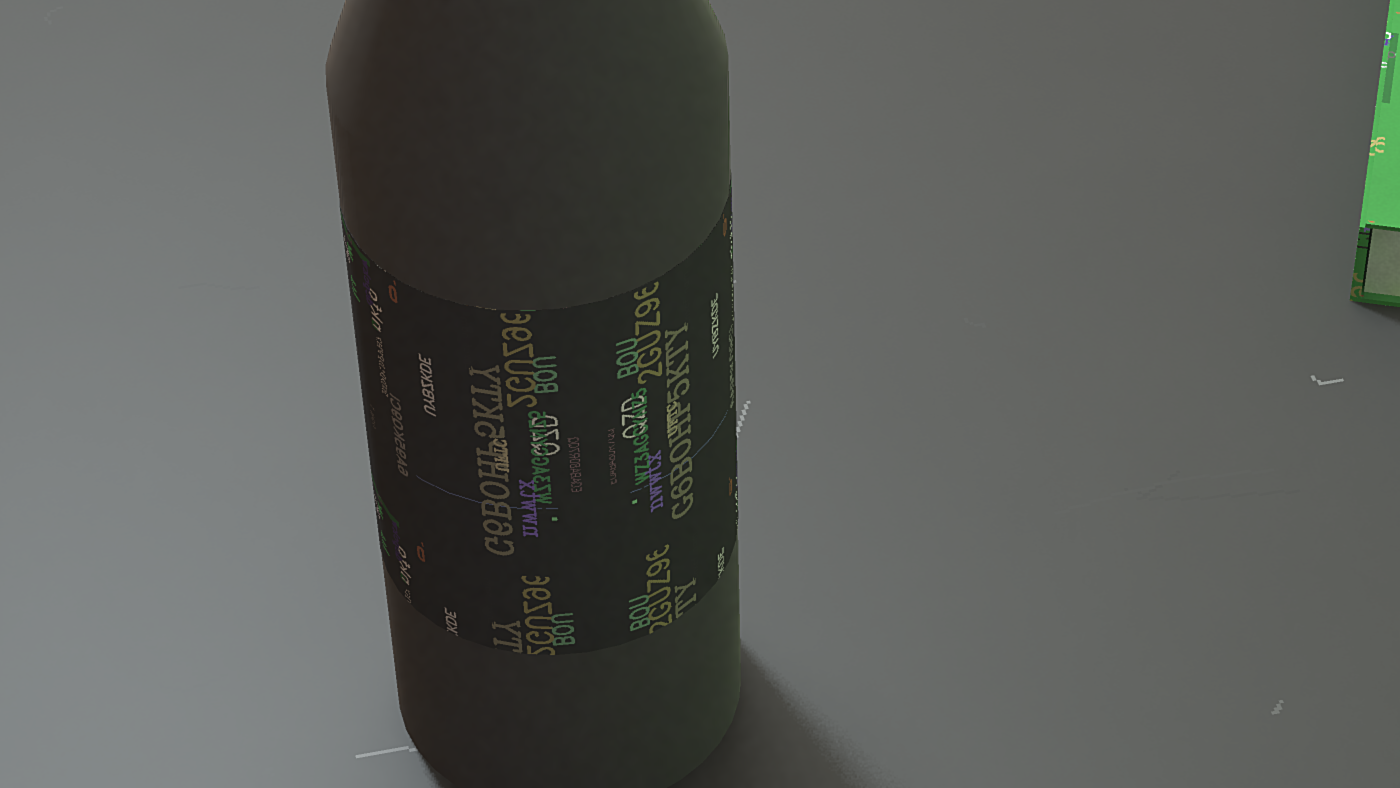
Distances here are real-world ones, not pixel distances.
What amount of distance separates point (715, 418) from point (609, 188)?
0.206 ft

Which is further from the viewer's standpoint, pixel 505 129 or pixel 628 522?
pixel 628 522

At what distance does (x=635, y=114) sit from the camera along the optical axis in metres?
0.52

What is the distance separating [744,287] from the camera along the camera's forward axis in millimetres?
707

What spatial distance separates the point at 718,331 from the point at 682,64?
54mm

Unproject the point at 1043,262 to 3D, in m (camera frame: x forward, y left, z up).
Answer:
(0.711, -0.067, 0.026)

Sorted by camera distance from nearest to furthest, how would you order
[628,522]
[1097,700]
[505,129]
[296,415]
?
1. [505,129]
2. [628,522]
3. [1097,700]
4. [296,415]

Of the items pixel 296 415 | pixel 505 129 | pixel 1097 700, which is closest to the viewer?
pixel 505 129

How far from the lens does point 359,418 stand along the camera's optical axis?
683 millimetres

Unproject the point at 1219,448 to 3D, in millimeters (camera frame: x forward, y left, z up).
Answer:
(672, -96, -10)

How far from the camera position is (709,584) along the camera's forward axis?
593mm

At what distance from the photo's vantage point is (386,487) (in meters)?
0.58

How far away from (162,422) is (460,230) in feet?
0.58

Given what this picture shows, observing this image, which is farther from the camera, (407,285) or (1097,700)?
(1097,700)

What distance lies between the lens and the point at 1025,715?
2.052ft

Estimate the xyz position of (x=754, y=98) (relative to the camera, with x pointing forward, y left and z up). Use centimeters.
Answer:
(75.0, -1.1, 6.1)

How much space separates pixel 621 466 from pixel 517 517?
1.9cm

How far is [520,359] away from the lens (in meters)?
0.54

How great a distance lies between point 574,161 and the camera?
0.52 metres

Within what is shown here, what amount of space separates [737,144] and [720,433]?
0.17m

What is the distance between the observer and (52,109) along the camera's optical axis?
752 mm

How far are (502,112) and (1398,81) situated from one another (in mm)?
266

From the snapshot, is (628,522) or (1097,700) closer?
(628,522)
